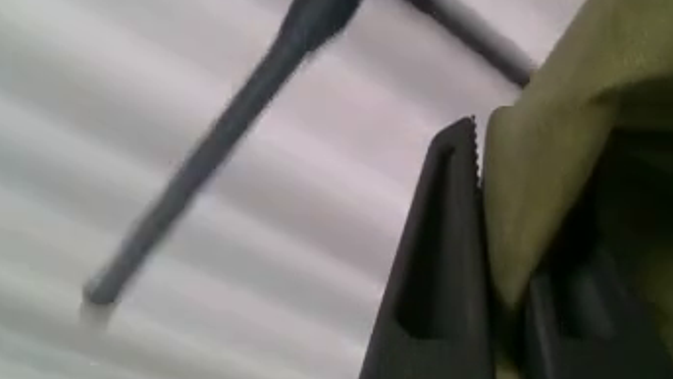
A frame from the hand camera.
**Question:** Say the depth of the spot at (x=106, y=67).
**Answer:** The spot at (x=106, y=67) sits about 3.6 ft away.

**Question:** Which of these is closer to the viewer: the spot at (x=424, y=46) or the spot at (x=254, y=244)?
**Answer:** The spot at (x=424, y=46).

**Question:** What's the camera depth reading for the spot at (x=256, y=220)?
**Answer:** Looks like 4.3 ft.

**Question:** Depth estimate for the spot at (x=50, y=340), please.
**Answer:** Maybe 4.8 ft.

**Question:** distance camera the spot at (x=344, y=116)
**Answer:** Approximately 3.8 ft.

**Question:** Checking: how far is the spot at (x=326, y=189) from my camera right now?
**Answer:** Roughly 4.2 ft from the viewpoint.

